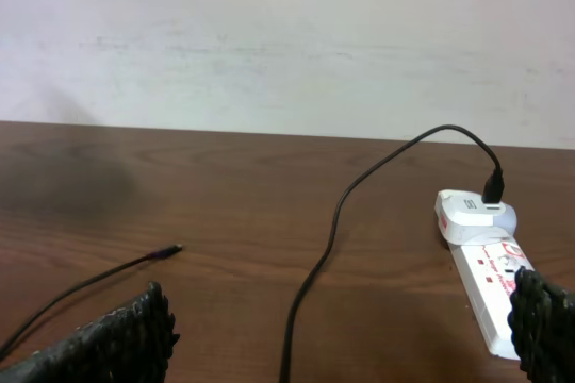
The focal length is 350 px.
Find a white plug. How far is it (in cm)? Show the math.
Location: (476, 223)
Opposite edges: (438, 216), (516, 222)
Apparent size = sqrt((516 - 438)**2 + (222 - 216)**2) = 78 px
True size ~ 7.2 cm
Distance from the camera = focal length * true size / apparent size = 350 * 7.2 / 78 = 32.3 cm
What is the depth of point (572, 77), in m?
0.547
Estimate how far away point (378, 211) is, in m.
0.427
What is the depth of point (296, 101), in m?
0.592
